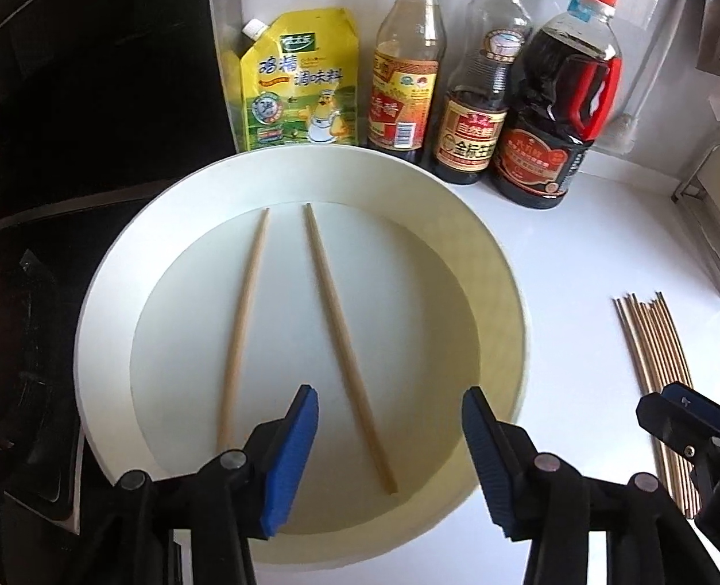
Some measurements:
[request] Need the closer of the spot at pixel <305, 524> and the spot at pixel <639, 369> to the camera.
[reply] The spot at pixel <305, 524>
[request] Find the distance between the spot at pixel <627, 458> and the camera. Roughly is fine.
[reply] Approximately 21 cm
[request] Depth check: which is nearer the camera, the spot at pixel <592, 461> or the spot at pixel <542, 248>?
[reply] The spot at pixel <592, 461>
[request] Which is nearer to the camera, would you say: the spot at pixel <118, 333> or the spot at pixel <355, 579>?
[reply] The spot at pixel <355, 579>
[request] how far between the spot at pixel <639, 369> and the spot at pixel <592, 461>
Roughly is fine.
[reply] Approximately 11 cm
